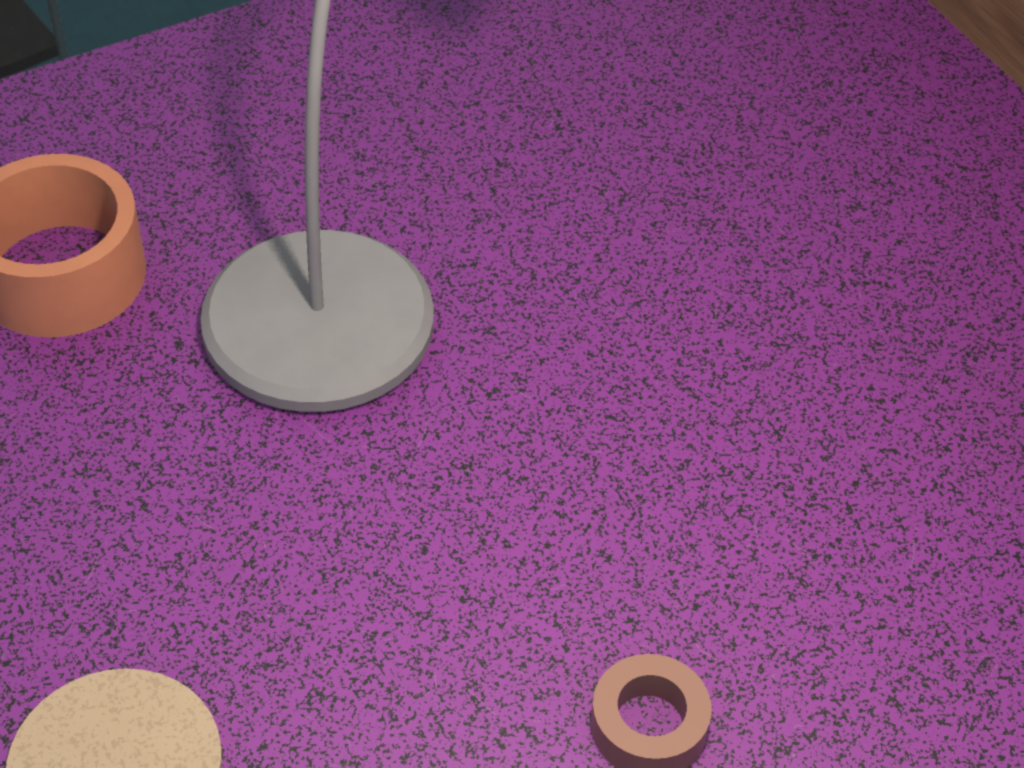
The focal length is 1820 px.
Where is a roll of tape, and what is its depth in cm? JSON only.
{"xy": [659, 684], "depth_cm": 85.2}
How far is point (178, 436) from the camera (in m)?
0.95
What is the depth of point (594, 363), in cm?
99.3
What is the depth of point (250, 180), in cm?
107.8
